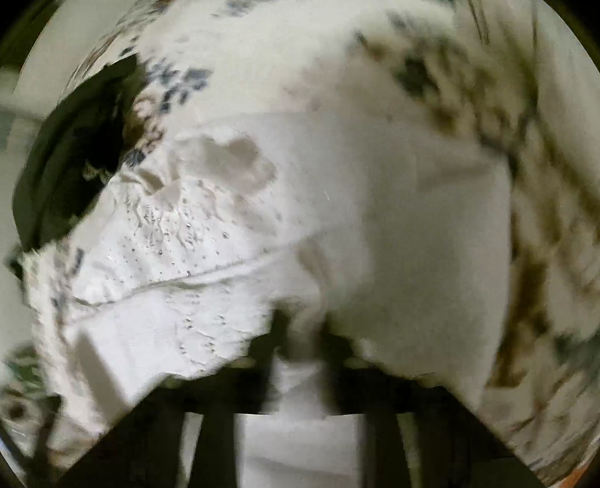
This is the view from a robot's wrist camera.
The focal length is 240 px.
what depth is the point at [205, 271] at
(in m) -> 0.150 meters
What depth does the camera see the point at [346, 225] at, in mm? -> 132 millimeters
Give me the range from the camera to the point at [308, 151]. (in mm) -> 148 millimeters
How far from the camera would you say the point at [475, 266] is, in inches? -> 4.4 inches
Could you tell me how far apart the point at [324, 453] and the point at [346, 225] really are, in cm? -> 15.1 centimeters
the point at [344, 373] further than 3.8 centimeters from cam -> yep
